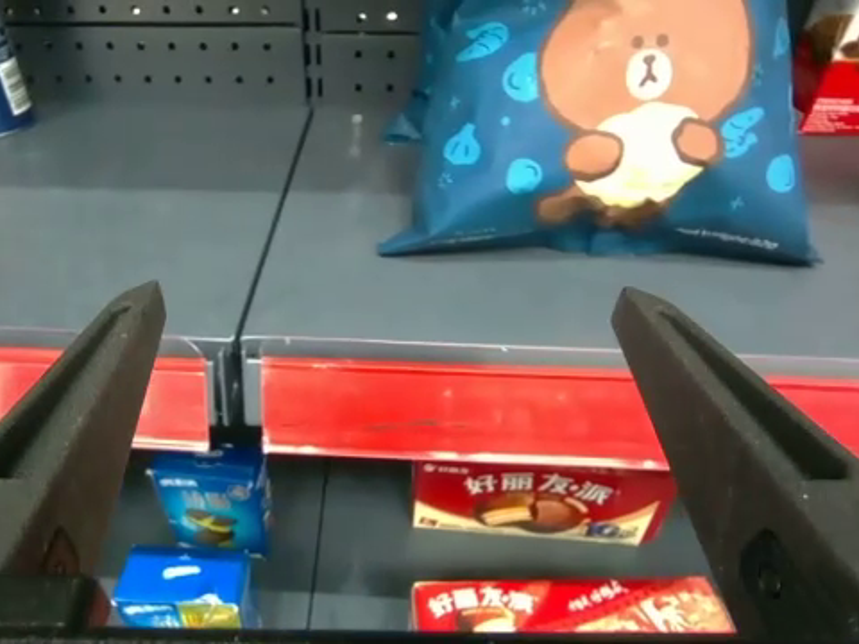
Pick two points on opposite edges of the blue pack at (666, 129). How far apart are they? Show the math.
Actual size ≈ 16.3 cm
Edges: (425, 124), (796, 132)
Apparent size = √((796 - 425)² + (132 - 124)²) = 371 px
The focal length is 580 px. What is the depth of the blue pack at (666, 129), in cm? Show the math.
Distance from the camera = focal length · actual size / apparent size = 580 · 16.3 / 371 = 25.5 cm
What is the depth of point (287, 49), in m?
0.445
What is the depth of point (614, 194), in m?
0.265
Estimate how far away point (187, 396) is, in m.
0.246
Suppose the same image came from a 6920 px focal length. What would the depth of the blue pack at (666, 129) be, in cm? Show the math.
Distance from the camera = focal length · actual size / apparent size = 6920 · 16.3 / 371 = 304.0 cm
